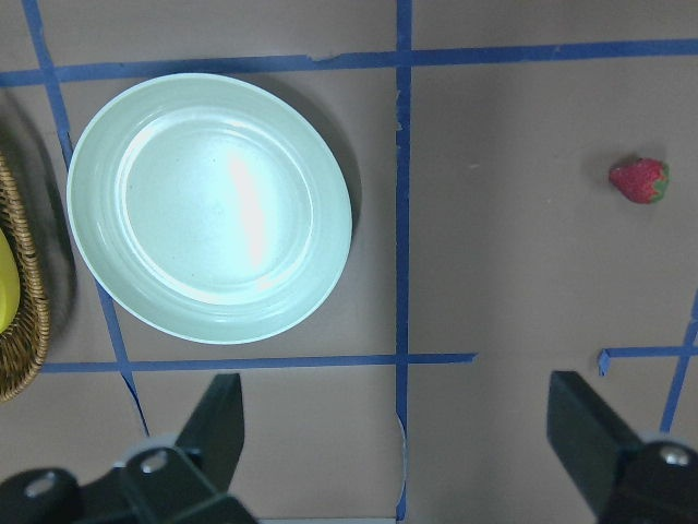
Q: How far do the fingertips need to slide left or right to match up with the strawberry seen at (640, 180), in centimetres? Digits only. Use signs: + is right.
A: 17.3
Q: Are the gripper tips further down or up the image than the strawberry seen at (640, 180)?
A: down
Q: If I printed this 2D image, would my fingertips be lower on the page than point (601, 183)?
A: yes
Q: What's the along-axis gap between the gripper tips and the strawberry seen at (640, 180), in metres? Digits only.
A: 0.200
